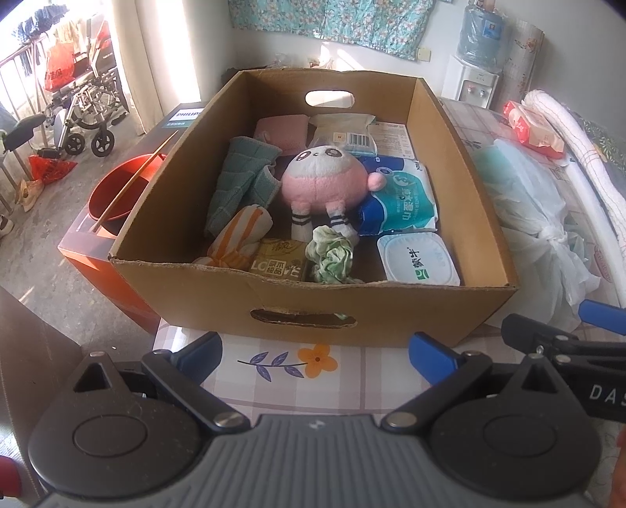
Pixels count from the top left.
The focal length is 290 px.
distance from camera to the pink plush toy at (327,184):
28 centimeters
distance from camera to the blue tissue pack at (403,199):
29 centimeters
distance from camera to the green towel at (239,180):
31 centimeters
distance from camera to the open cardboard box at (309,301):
18 centimeters
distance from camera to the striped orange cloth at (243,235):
27 centimeters
